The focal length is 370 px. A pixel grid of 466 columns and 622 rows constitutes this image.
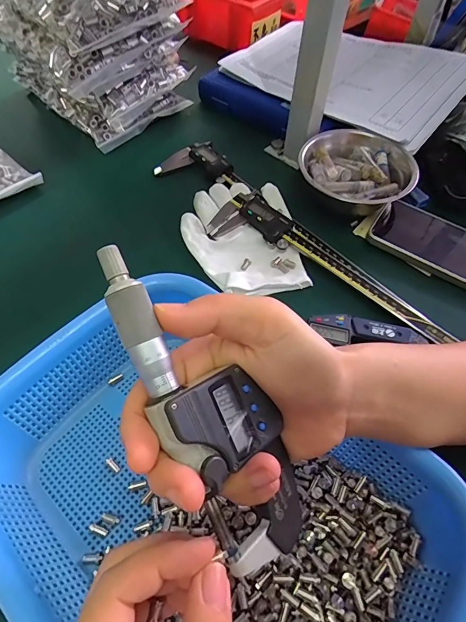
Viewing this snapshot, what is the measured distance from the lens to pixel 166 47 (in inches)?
19.40

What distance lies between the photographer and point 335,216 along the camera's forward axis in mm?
434

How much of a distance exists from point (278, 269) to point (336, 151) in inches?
7.39

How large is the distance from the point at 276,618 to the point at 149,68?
58.0 centimetres

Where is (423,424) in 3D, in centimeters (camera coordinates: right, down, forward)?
(10.5, 6.2, 20.7)

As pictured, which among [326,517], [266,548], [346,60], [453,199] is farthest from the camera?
[346,60]

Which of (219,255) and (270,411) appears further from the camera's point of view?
(219,255)

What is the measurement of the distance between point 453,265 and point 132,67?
0.435 m

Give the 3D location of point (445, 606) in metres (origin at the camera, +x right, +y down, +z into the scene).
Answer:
(0.110, 0.153, 0.194)

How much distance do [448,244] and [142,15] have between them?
0.423 metres

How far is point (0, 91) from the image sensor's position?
0.628 m

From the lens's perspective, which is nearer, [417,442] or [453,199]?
[417,442]

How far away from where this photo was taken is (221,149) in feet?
1.873

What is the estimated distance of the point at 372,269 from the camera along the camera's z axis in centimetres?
38.7

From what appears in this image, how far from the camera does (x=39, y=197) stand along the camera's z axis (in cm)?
44.9

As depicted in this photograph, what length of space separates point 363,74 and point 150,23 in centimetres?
27.9

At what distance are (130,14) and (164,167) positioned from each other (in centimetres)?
16.1

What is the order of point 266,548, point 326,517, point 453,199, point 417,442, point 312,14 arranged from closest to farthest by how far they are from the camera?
point 266,548
point 417,442
point 326,517
point 312,14
point 453,199

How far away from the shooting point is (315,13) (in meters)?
0.353

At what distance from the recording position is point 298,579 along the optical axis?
236 mm

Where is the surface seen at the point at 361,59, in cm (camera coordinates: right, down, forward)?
(18.6, -36.4, 54.0)

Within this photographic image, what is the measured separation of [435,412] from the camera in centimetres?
20.7

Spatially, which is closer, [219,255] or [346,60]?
[219,255]
